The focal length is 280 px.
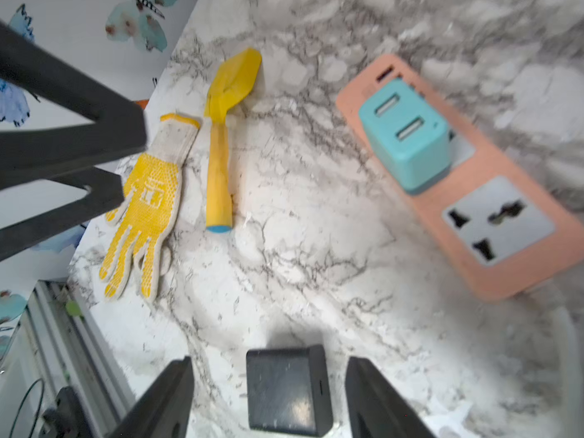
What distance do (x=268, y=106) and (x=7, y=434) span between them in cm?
55.0

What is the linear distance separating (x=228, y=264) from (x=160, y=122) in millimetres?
239

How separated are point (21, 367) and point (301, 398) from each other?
475mm

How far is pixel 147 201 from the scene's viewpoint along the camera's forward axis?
33.7 cm

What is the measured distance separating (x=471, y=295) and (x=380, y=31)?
0.679ft

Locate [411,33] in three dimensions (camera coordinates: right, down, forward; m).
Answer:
(0.094, -0.138, 0.236)

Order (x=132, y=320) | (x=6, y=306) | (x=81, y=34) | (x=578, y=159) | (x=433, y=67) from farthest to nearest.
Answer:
(x=6, y=306)
(x=81, y=34)
(x=132, y=320)
(x=433, y=67)
(x=578, y=159)

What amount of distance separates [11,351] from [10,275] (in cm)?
11.6

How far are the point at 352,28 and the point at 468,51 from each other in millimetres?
100

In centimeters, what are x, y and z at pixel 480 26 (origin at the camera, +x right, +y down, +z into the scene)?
(13.1, -12.6, 21.3)

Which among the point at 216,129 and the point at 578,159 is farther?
the point at 216,129

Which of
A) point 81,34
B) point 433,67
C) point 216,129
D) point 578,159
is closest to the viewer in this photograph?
point 578,159

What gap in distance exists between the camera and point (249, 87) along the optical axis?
0.281 m

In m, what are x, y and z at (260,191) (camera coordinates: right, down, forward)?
(-0.032, -0.025, 0.266)

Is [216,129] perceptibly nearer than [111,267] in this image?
Yes

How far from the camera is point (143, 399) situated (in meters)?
0.071

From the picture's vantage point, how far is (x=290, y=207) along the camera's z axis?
0.247 m

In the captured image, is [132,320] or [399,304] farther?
[132,320]

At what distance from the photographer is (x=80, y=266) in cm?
38.6

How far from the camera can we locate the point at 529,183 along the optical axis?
15.4cm

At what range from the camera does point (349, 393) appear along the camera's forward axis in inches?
3.96

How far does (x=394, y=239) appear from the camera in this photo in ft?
0.666

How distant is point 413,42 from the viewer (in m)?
0.233
